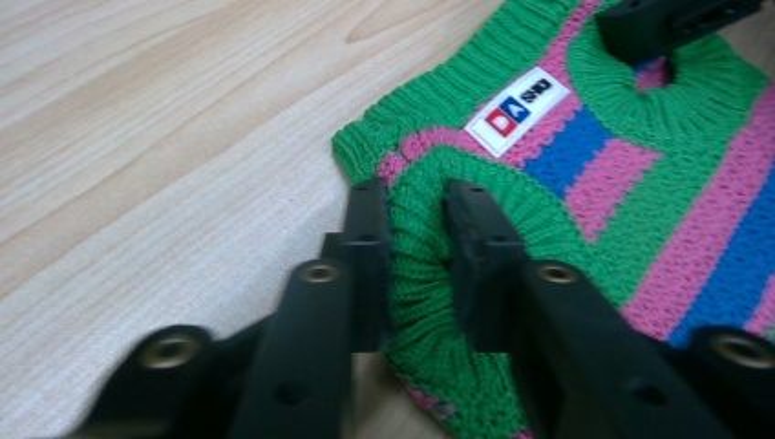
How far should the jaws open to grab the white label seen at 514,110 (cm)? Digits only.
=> 1.4
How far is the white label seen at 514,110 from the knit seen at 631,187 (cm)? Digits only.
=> 3.9
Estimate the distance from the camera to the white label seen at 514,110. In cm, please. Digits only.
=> 12.0
